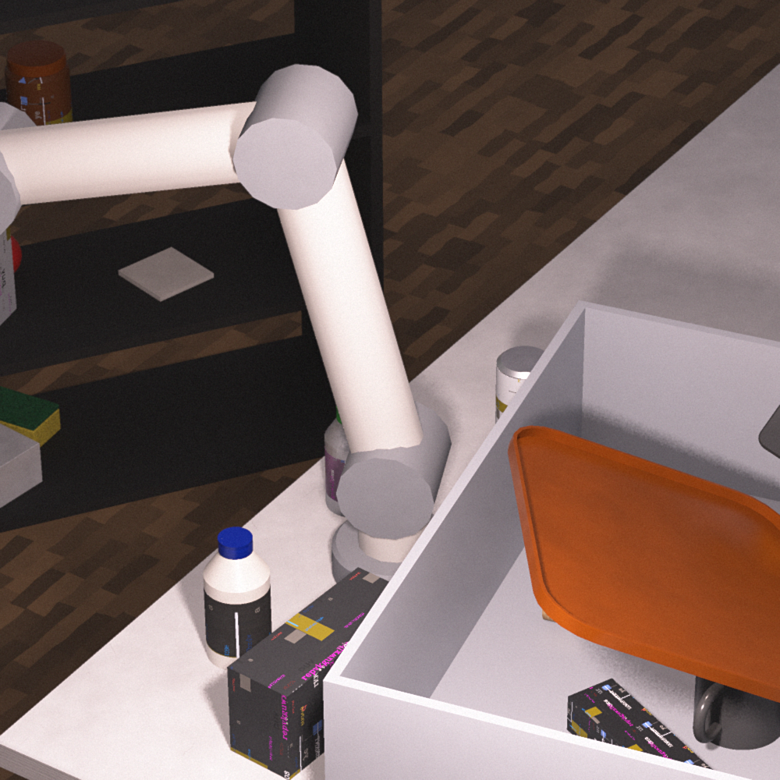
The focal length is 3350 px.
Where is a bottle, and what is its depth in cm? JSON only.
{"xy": [235, 598], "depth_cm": 285.6}
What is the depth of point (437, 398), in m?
3.252
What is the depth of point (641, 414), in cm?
310.8
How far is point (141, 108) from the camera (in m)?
4.050
